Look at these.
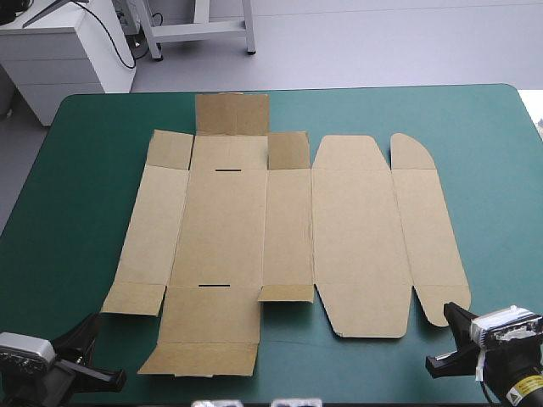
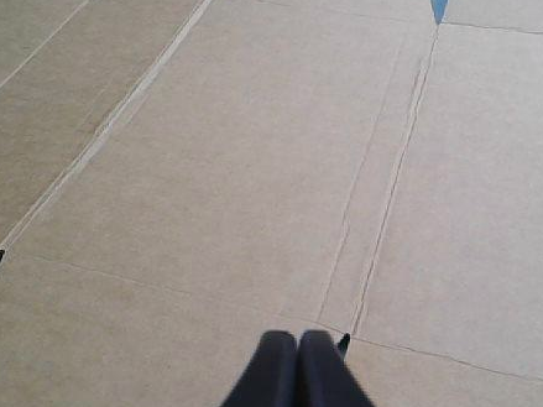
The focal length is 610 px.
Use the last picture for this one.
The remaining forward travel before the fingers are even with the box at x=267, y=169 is 24 centimetres.
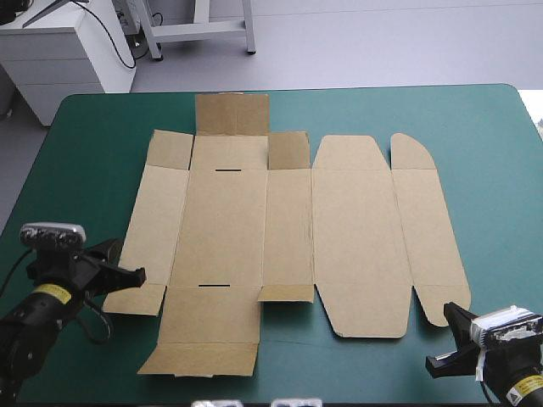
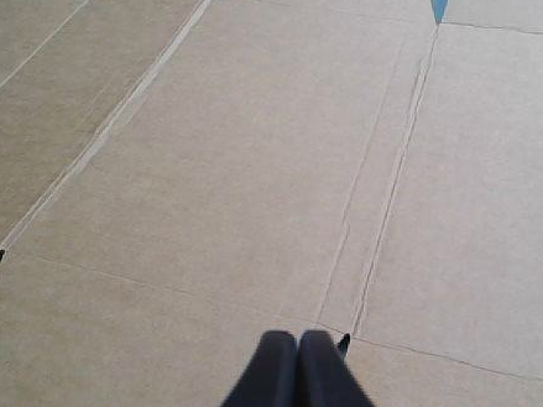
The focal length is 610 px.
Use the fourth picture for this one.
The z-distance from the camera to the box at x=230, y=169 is 35 centimetres.
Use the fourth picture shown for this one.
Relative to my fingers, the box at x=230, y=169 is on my left.
